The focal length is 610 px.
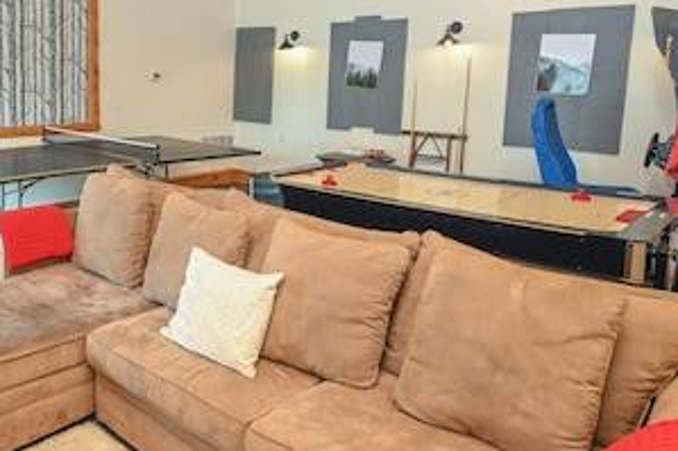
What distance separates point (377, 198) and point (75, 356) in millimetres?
2044

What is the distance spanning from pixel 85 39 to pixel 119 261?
13.4 feet

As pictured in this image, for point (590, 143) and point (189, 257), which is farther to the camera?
point (590, 143)

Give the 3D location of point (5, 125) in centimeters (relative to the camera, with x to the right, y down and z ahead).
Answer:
(-327, -97, 534)

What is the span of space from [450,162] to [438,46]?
121 cm

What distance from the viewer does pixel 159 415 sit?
87.6 inches

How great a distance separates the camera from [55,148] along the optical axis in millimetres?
5258

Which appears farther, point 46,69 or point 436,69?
point 436,69

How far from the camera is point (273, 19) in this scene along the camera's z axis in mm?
7584

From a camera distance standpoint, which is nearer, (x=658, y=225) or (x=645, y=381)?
(x=645, y=381)

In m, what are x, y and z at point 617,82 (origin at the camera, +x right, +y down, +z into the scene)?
(2.28, -1.27, 5.75)

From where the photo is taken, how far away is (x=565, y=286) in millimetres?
1897

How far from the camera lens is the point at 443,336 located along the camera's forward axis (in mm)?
1967

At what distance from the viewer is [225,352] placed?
2199 mm

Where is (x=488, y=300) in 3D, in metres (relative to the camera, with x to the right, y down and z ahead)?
(0.40, 0.20, 1.93)

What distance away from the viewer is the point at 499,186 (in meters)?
4.50

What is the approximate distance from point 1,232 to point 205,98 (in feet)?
17.2

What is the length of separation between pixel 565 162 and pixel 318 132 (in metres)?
3.43

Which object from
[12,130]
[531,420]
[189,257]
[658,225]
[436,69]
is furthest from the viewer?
[436,69]

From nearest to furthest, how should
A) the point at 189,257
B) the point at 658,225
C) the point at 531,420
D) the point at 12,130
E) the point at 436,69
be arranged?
1. the point at 531,420
2. the point at 189,257
3. the point at 658,225
4. the point at 12,130
5. the point at 436,69

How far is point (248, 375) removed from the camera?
2.15 meters

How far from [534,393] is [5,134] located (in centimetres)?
528

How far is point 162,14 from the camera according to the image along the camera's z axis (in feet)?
22.0
